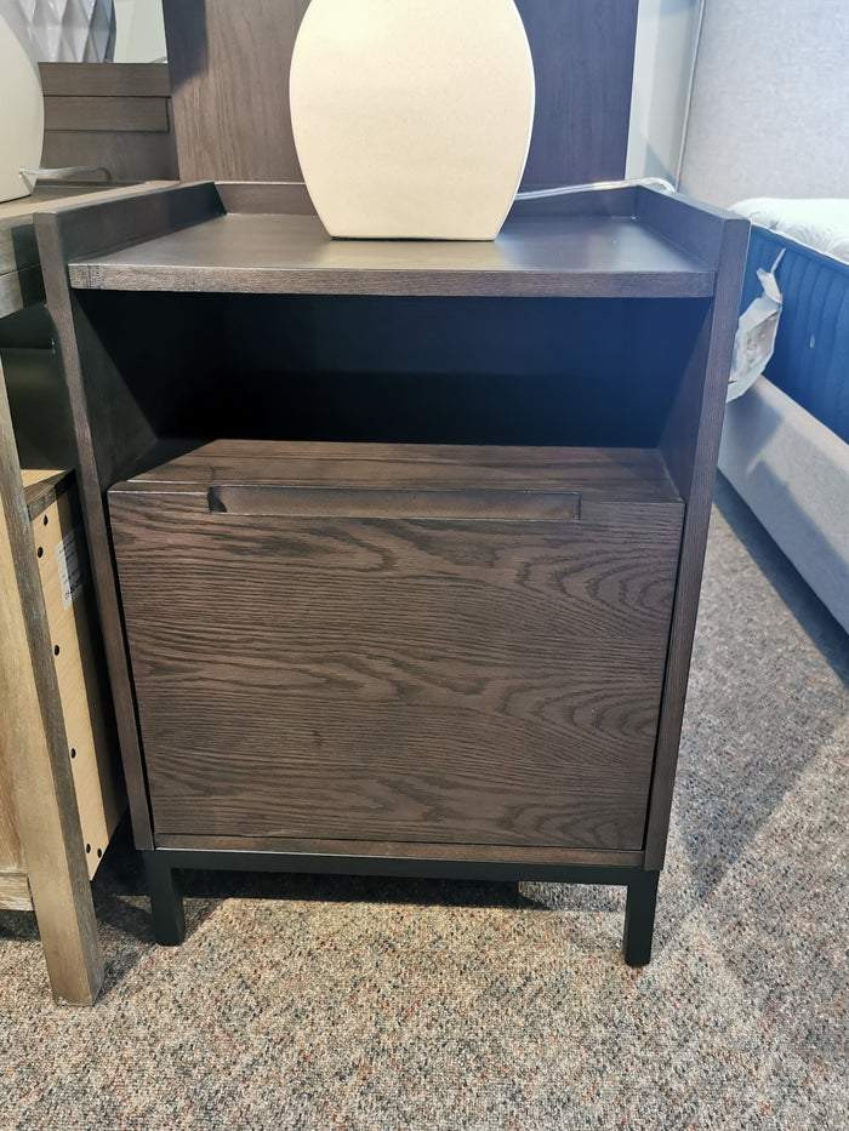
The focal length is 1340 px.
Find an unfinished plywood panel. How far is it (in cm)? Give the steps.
Pixel: (74, 656)
Endpoints: (45, 470), (92, 874)
Span in the image = sqrt((92 - 45)**2 + (874 - 470)**2) = 407 px
Physical span ~ 35.3 cm
Depth = focal length * physical span / span in the image = 1340 * 35.3 / 407 = 116.2 cm
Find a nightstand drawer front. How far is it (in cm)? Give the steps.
Pixel: (397, 663)
Endpoints: (130, 644), (659, 678)
Span in the image = sqrt((659 - 130)**2 + (678 - 644)**2) = 530 px
Physical span ~ 45.0 cm
Depth = focal length * physical span / span in the image = 1340 * 45.0 / 530 = 113.8 cm
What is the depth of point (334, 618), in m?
1.125
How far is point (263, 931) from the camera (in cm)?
128.2
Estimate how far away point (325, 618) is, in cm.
112.6
